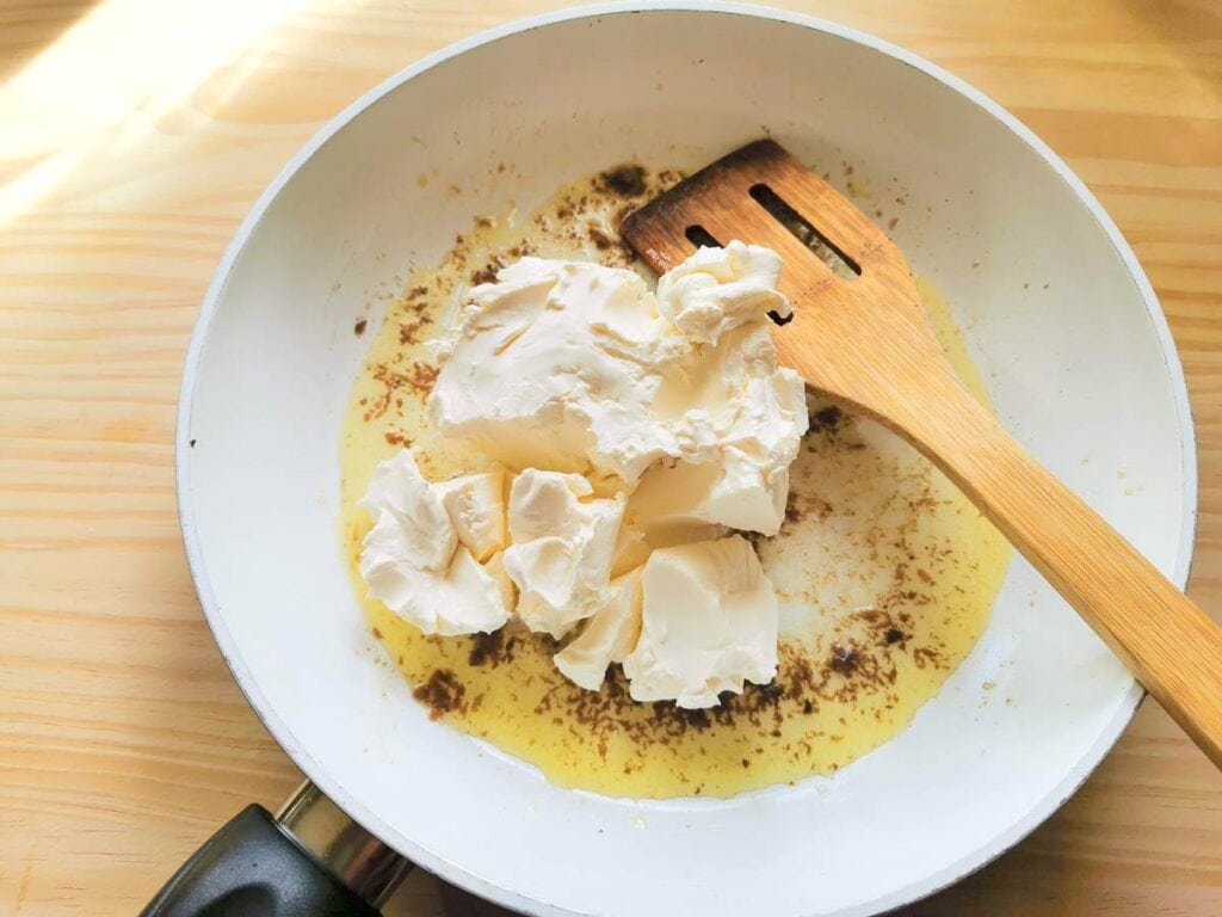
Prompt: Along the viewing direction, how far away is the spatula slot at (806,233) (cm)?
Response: Roughly 39.2 cm

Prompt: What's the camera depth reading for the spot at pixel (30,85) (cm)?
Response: Roughly 41.3 cm

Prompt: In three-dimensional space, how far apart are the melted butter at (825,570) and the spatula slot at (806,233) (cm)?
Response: Roughly 10.0 cm

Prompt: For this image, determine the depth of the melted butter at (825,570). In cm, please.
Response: Roughly 36.7 cm

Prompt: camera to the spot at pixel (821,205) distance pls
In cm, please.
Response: Roughly 38.1 cm

